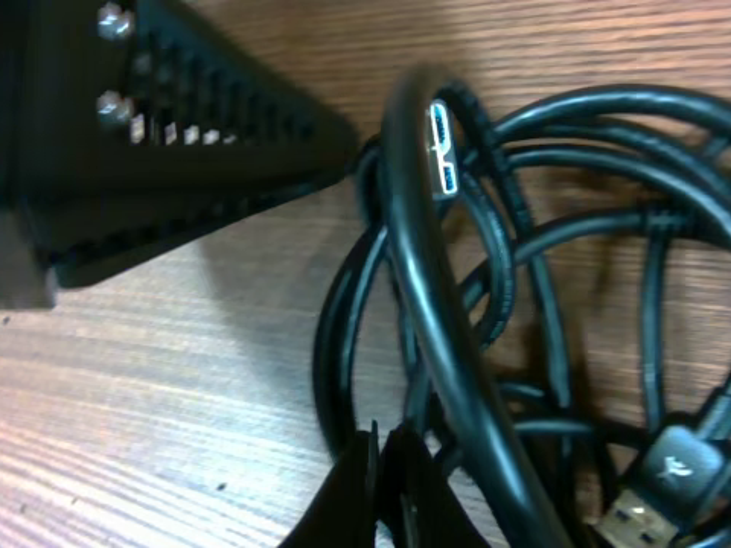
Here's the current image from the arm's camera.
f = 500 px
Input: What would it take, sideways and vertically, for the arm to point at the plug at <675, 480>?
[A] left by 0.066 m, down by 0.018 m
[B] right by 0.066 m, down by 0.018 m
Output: B
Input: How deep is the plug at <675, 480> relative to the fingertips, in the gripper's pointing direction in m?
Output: 0.011 m
